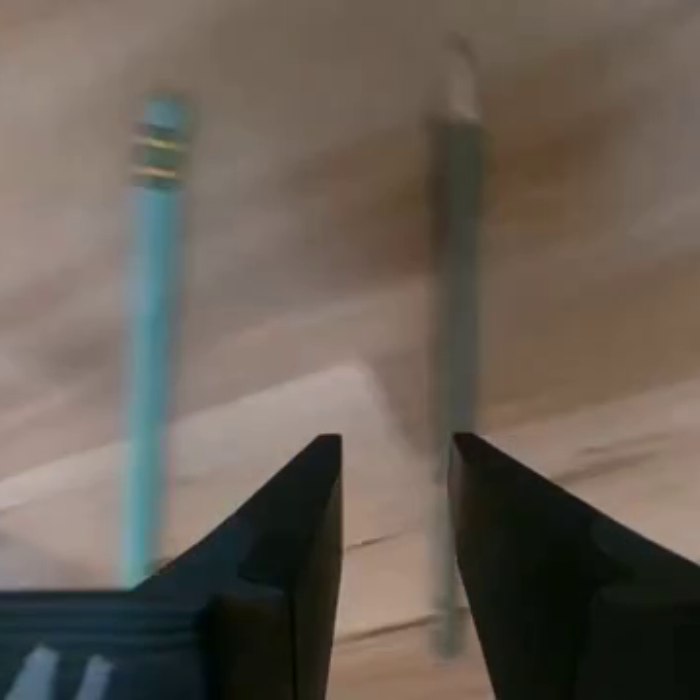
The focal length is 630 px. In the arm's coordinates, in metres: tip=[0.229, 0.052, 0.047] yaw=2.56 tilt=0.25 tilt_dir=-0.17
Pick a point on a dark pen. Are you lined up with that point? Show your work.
Dark pen: at (457, 292)
Where the gripper would land: (437, 327)
Offset right in the picture ≈ 0.004 m
Offset up in the picture ≈ 0.010 m
Picture right, in the arm's axes = (cos(yaw), sin(yaw)) = (cos(2.56), sin(2.56)) = (-0.836, 0.549)
Picture up, in the arm's axes = (-sin(yaw), cos(yaw)) = (-0.549, -0.836)
Move = offset right × picture right + offset up × picture up = 0.004 × (-0.836, 0.549) + 0.010 × (-0.549, -0.836) = (-0.009, -0.006) m
Goal = tip + move = (0.229, 0.052) + (-0.009, -0.006) = (0.220, 0.046) m
Distance to move = √((-0.009)² + (-0.006)²) = 0.011 m
Lined up (within 0.02 m)? 0.011 < 0.02, so yes
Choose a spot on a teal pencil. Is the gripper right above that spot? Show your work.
Teal pencil: at (154, 310)
Where the gripper would land: (437, 327)
Offset right in the picture ≈ -0.077 m
Offset up in the picture ≈ -0.001 m
Picture right, in the arm's axes = (cos(yaw), sin(yaw)) = (cos(2.56), sin(2.56)) = (-0.836, 0.549)
Picture up, in the arm's axes = (-sin(yaw), cos(yaw)) = (-0.549, -0.836)
Move = offset right × picture right + offset up × picture up = -0.077 × (-0.836, 0.549) + (-0.001) × (-0.549, -0.836) = (0.065, -0.041) m
Goal = tip + move = (0.229, 0.052) + (0.065, -0.041) = (0.294, 0.011) m
Distance to move = √(0.065² + (-0.041)²) = 0.077 m
Lined up (within 0.02 m)? 0.077 ≥ 0.02, so no
